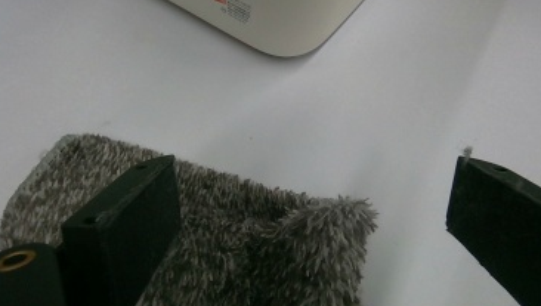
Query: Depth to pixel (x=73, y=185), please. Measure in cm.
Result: 15.1cm
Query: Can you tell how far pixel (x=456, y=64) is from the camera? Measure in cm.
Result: 21.9cm
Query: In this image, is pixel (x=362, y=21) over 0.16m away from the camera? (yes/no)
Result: yes
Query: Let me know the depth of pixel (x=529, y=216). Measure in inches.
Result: 2.6in
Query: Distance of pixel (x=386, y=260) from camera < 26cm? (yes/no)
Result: yes
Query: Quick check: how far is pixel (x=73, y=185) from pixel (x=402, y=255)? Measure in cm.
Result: 16.1cm
